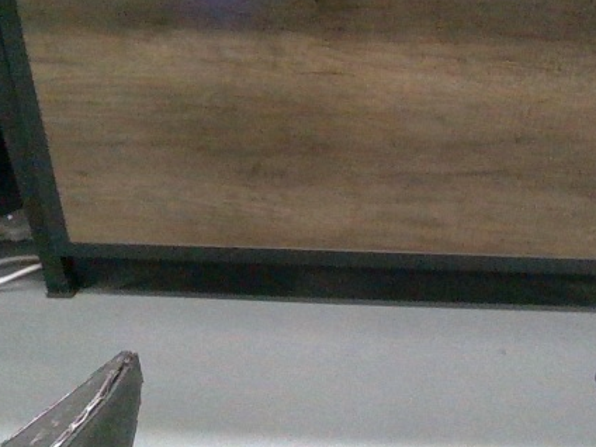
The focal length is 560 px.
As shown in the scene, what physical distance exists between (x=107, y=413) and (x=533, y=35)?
78.7 centimetres

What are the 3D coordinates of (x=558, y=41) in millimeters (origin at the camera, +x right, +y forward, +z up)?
(347, 739, 242)

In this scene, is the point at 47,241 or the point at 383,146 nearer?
the point at 383,146

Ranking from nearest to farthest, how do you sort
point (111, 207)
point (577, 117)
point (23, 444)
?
point (23, 444)
point (577, 117)
point (111, 207)

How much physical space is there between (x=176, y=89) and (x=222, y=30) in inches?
4.31

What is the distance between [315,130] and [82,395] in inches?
29.86

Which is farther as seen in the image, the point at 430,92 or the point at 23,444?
the point at 430,92

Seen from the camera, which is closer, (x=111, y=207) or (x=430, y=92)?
(x=430, y=92)

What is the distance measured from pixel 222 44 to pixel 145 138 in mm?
189

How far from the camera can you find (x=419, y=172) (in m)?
0.842

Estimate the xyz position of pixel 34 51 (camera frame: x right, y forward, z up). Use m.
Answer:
(-0.371, 0.810, 0.242)

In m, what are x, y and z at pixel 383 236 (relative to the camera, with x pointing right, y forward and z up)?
(0.137, 0.901, -0.022)

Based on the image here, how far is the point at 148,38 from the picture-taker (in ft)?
2.567

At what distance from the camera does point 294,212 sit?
2.937 feet

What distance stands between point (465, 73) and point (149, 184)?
50.1cm

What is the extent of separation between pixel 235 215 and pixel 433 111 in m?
0.345

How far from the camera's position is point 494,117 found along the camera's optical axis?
2.599 feet

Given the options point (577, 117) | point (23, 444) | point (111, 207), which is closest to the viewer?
point (23, 444)

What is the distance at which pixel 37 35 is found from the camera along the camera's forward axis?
2.619 ft

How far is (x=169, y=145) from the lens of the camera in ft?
2.810

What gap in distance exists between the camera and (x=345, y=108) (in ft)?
2.638

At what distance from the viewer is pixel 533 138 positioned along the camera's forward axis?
0.802m

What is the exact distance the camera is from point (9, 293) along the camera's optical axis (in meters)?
1.042
